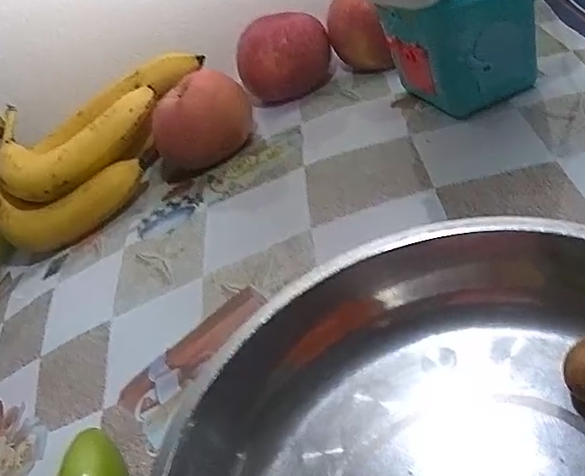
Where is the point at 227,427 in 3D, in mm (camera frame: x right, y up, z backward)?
(-27, -70, -195)

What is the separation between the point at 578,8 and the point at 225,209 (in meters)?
0.337

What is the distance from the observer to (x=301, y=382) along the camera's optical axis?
0.678ft

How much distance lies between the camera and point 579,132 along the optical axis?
26.3 centimetres

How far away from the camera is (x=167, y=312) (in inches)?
11.43

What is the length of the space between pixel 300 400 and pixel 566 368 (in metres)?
0.104

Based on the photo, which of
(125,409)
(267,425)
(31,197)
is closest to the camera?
(267,425)

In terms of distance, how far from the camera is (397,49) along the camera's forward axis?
321 millimetres

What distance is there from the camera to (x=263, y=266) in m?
0.279

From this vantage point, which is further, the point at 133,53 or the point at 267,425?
the point at 133,53

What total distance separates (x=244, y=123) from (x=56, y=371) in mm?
203

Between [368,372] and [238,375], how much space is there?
0.052 m

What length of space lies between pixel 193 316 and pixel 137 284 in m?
0.063

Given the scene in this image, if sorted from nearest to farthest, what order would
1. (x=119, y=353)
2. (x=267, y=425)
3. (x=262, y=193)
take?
(x=267, y=425)
(x=119, y=353)
(x=262, y=193)

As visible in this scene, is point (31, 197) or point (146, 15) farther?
point (146, 15)

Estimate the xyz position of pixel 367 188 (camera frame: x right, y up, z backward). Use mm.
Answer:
(40, 27, -289)

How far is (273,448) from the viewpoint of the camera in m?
0.197

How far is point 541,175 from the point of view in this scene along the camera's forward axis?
0.248m

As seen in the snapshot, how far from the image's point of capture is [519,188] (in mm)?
247

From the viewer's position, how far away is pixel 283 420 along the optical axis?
0.661 feet

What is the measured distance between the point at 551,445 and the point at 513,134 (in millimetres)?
186

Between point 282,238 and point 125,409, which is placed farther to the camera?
point 282,238

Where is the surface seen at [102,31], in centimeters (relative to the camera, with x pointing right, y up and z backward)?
(-18.8, 20.4, -45.8)
